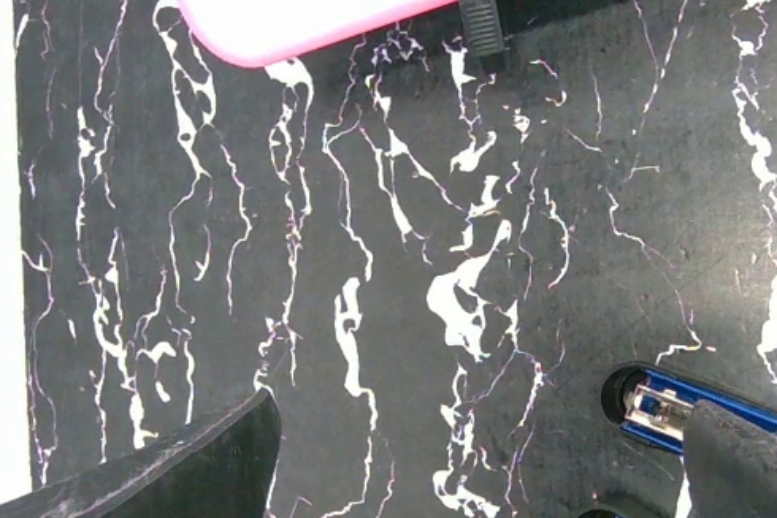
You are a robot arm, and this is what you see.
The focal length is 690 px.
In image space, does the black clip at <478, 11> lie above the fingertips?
yes
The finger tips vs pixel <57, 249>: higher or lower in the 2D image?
lower
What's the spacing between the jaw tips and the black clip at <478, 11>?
15.3 centimeters
